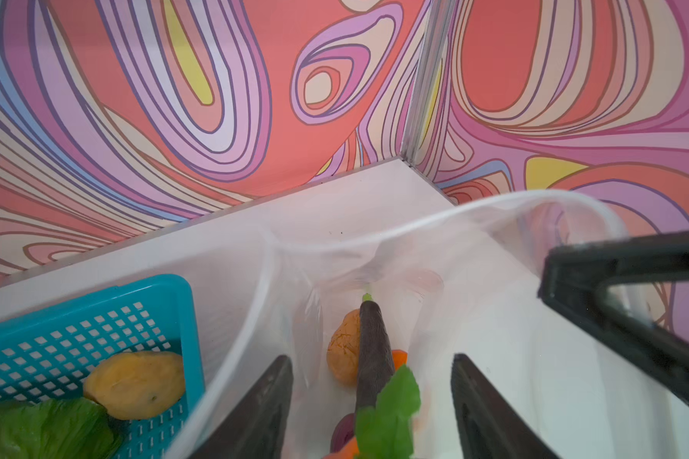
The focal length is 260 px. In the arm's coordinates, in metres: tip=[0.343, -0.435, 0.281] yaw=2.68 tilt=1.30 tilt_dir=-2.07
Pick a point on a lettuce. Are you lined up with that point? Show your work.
Lettuce: at (66, 434)
Where the gripper would land if lowered vertically: (360, 397)
Offset right in the picture ≈ -0.236 m
Offset up in the picture ≈ 0.019 m (measured in the arm's xy plane; from this camera angle, the point appears below the landing spot)
Picture right, in the arm's axes = (cos(yaw), sin(yaw)) = (cos(2.68), sin(2.68)) = (-0.895, 0.445)
Picture up, in the arm's axes = (-sin(yaw), cos(yaw)) = (-0.445, -0.895)
Move = offset right × picture right + offset up × picture up = -0.236 × (-0.895, 0.445) + 0.019 × (-0.445, -0.895) = (0.203, -0.122) m
New position = tip + move = (0.343, -0.435) + (0.203, -0.122) = (0.546, -0.557) m
Length of the move = √(0.203² + (-0.122)²) = 0.237 m
Lined up (within 0.02 m)? 0.237 ≥ 0.02, so no
